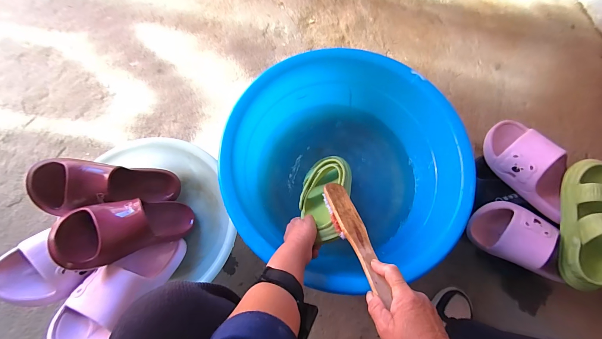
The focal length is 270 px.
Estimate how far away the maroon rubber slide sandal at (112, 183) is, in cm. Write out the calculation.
Edges: (25, 186), (180, 186)
Physical span across the view ≈ 30.1 cm
Span in pixels = 180 − 25 = 155 px
Depth = focal length × physical span / span in pixels = 270 × 30.1 / 155 = 52.4 cm
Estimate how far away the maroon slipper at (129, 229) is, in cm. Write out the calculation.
Edges: (48, 248), (192, 211)
Physical span across the view ≈ 27.6 cm
Span in pixels = √((192 − 48)² + (248 − 211)²) = 149 px
Depth = focal length × physical span / span in pixels = 270 × 27.6 / 149 = 50.0 cm
